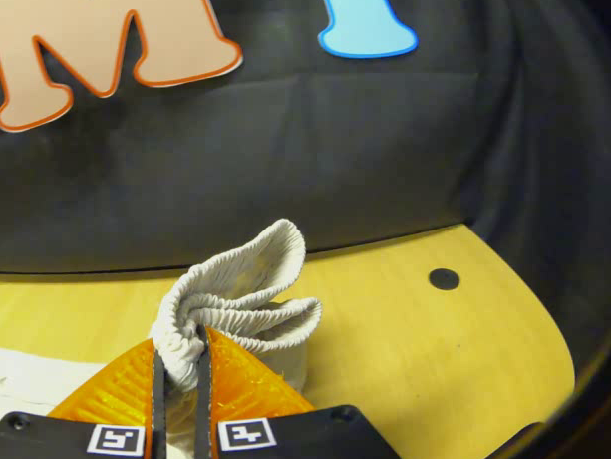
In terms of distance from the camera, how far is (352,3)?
38.3 cm

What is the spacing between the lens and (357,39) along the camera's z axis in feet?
1.352

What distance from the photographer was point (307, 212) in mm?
522

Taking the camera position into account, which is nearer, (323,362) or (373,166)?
(323,362)

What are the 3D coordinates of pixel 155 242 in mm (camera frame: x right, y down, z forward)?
(-251, 29, 497)

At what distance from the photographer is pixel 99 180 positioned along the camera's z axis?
418 millimetres

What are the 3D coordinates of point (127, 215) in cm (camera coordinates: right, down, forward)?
(-28.9, -2.4, 46.0)

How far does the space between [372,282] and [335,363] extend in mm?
180

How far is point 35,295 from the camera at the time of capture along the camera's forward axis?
1.449ft

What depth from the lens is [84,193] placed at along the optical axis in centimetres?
42.0

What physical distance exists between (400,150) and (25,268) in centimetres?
76.2

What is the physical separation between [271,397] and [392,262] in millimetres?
501

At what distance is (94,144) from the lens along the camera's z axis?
385 mm

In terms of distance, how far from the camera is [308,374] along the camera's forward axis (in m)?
0.357

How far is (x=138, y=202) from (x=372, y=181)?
38.7 centimetres

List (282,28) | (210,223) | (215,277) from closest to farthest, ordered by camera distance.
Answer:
(215,277), (282,28), (210,223)

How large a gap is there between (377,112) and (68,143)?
0.492m

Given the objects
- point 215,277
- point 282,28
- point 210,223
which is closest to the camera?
point 215,277

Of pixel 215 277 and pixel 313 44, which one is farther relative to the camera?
pixel 313 44

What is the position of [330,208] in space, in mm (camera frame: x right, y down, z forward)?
(42, -38, 529)

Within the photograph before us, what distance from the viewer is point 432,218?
0.616m

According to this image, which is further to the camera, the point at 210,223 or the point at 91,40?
the point at 210,223

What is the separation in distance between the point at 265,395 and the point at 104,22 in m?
0.486
